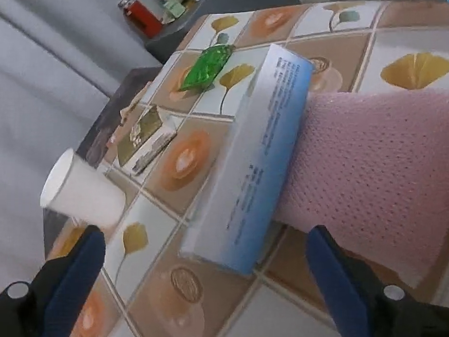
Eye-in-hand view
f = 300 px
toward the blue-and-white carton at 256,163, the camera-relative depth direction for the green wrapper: closer
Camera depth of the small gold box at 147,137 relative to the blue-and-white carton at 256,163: farther.
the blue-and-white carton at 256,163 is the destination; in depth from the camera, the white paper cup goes closer
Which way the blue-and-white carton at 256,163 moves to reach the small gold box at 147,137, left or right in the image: left.
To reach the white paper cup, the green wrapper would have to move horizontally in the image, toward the left.
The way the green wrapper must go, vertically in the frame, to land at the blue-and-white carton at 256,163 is down.
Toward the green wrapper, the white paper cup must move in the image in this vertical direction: up.
